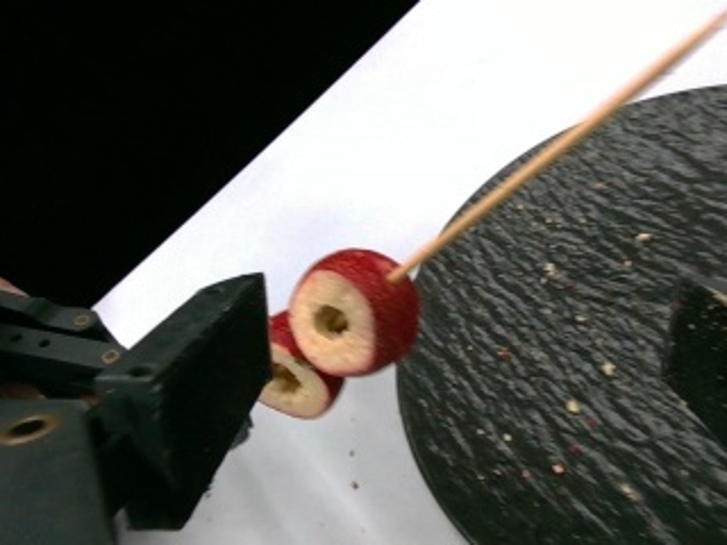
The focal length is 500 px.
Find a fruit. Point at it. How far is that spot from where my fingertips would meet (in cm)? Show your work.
Where the fingertips would meet: at (467, 300), depth ≈ 11.2 cm
Fruit: at (353, 312), depth ≈ 11.3 cm
Ahead = object depth - fingertip depth = 11.3 - 11.2 = 0.1 cm
Right of the fingertips ≈ -2.6 cm
Down from the fingertips ≈ 0.3 cm
Distance = sqrt(ahead^2 + right^2 + down^2) = sqrt(0.1^2 + (-2.6)^2 + 0.3^2) = 2.6 cm
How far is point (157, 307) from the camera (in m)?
0.381
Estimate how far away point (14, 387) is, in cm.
17.0
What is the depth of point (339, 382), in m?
0.131
